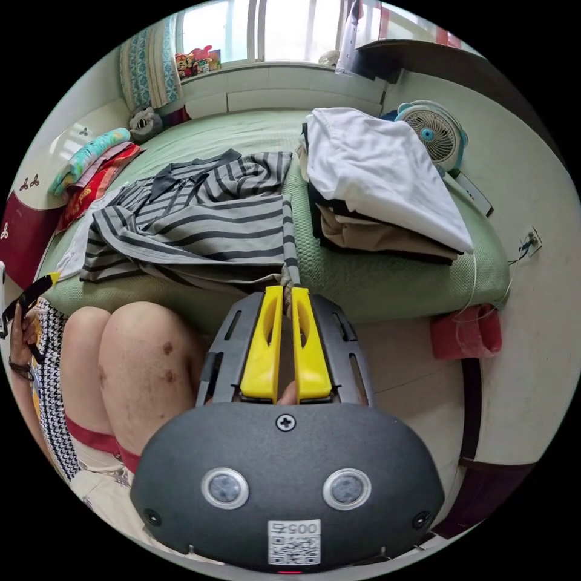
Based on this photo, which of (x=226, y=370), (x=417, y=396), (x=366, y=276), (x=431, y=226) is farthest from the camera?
(x=417, y=396)

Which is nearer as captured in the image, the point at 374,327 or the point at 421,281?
the point at 421,281

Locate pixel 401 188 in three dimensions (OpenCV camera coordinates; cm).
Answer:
(13.4, -12.9, 16.0)

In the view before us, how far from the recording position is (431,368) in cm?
60.0

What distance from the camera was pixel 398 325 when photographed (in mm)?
686

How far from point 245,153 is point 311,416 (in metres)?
0.582

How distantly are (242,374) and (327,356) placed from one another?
38mm

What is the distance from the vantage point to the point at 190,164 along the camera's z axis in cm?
36.7

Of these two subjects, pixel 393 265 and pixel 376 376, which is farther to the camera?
pixel 376 376

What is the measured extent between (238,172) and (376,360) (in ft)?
2.649

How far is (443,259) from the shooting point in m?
0.231

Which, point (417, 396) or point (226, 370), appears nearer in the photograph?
point (226, 370)

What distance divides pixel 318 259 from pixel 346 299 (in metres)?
0.075

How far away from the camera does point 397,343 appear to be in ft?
2.149

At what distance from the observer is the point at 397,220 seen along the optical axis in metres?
0.153

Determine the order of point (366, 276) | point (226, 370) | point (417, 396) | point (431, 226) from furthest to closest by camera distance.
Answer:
1. point (417, 396)
2. point (366, 276)
3. point (431, 226)
4. point (226, 370)

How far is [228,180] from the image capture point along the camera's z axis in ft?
1.020

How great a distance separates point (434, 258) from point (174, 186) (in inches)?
23.68

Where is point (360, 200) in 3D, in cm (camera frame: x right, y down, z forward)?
(6.3, -8.7, 13.7)

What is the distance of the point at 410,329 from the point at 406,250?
65.7 cm

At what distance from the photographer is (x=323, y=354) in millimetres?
74

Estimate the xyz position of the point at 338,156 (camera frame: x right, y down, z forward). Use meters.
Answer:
(0.057, -0.170, 0.166)

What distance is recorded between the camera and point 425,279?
0.832ft
